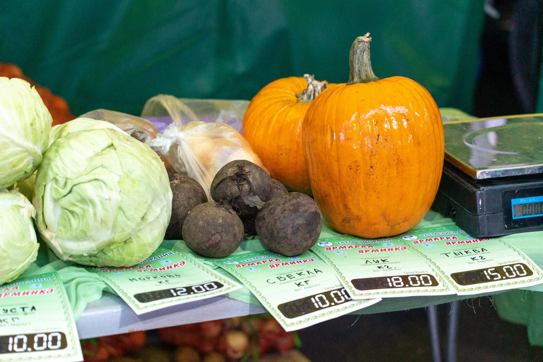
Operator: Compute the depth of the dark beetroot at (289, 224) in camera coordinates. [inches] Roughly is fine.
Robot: about 36 inches
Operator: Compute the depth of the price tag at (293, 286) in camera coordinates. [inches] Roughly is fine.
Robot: about 34 inches
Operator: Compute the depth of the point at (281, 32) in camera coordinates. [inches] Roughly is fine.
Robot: about 57 inches
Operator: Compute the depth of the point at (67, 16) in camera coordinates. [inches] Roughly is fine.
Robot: about 51 inches
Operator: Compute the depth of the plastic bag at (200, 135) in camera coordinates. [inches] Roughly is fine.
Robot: about 45 inches
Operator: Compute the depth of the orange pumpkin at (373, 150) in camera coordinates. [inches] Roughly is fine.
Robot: about 38 inches
